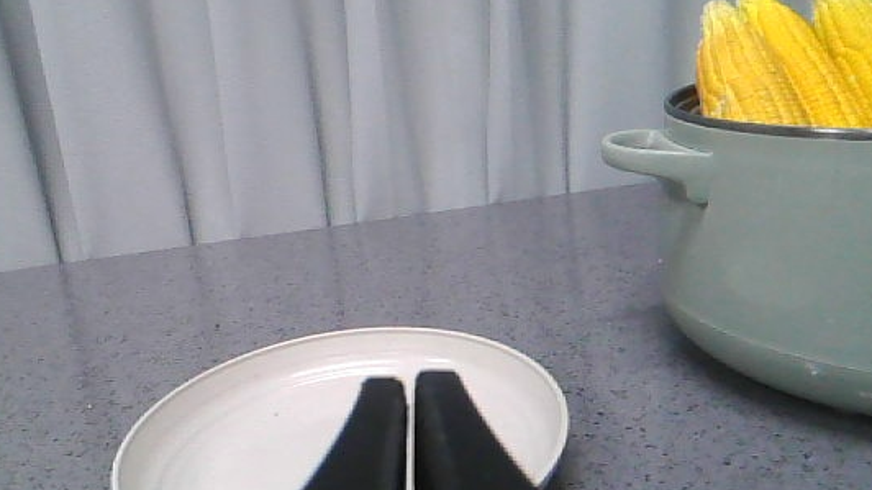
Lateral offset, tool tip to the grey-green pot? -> Right by 171 millimeters.
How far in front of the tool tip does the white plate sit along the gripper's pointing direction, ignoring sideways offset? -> 217 millimeters.
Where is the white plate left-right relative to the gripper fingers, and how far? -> Left by 84 millimeters.
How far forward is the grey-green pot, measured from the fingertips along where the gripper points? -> 212 millimeters.
